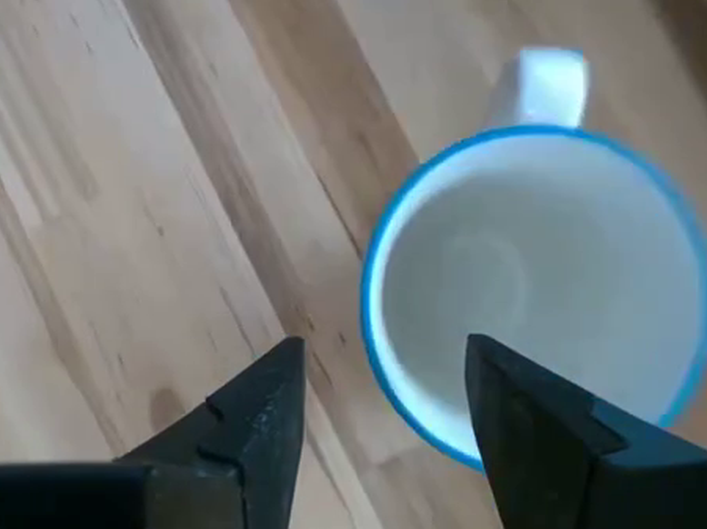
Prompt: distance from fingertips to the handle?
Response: approximately 0.087 metres

